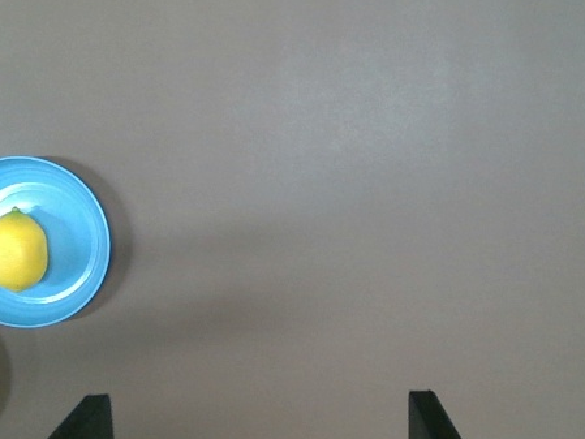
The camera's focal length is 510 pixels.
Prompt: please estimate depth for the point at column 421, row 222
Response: 60 cm

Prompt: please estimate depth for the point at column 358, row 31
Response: 58 cm

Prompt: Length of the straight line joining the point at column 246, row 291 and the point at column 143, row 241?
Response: 14 cm

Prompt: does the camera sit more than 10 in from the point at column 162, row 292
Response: yes

